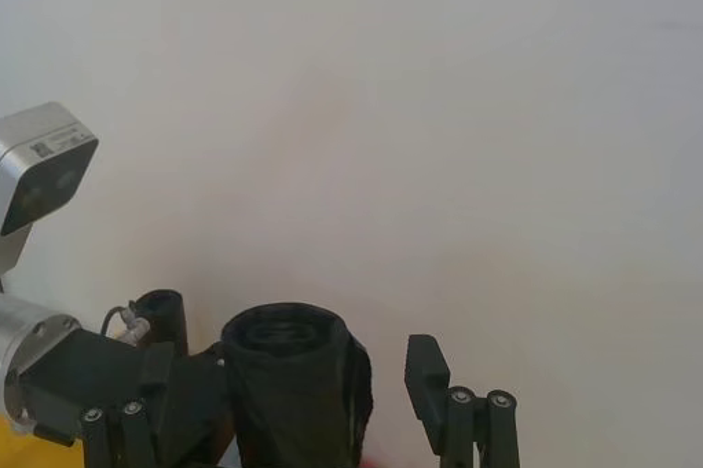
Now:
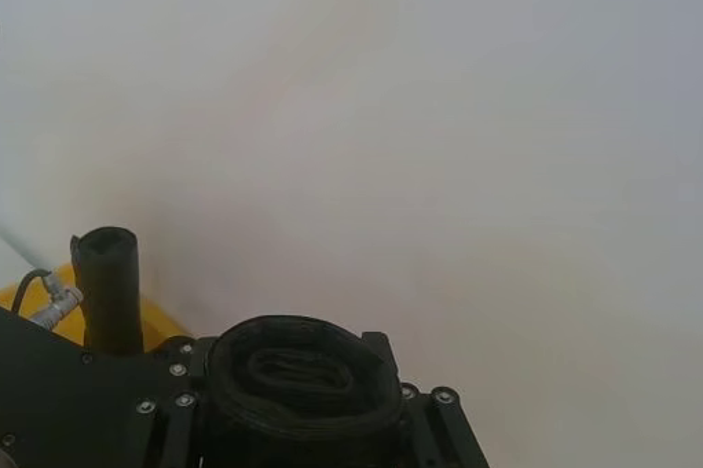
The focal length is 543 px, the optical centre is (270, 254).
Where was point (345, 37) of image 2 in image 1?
[327, 117]
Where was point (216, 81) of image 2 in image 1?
[235, 161]
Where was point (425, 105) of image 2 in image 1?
[392, 158]
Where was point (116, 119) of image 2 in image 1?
[157, 201]
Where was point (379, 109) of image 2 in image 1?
[359, 166]
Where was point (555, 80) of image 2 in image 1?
[477, 129]
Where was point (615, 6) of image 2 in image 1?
[504, 74]
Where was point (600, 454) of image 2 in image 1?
[572, 416]
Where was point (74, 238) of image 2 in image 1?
[131, 302]
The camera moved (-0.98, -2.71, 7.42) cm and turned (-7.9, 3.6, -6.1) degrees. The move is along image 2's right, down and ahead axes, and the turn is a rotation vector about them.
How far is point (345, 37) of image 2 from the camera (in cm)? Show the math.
Match in image 1: (327, 117)
Lens distortion: small
With the camera's turn undone = (327, 117) rotated by (7.9, -3.6, 6.1) degrees = (313, 41)
Shift in x = 313 − 345 = -32 px
Pixels from centre = 313 − 270 = 43 px
Depth = (focal length × move right − pixels from centre × move ahead) ÷ shift = (543 × (-0.98) − 43 × 7.42) ÷ (-32) = (-532.14 − 319.06) ÷ (-32) = -851.2 ÷ (-32) = 26.6 cm
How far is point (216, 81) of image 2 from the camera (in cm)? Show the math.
Match in image 1: (235, 161)
Lens distortion: small
With the camera's turn undone = (235, 161) rotated by (7.9, -3.6, 6.1) degrees = (213, 76)
Shift in y = 76 − 81 = -5 px, too small to triangulate
Estimated depth ≈ 33.3 cm
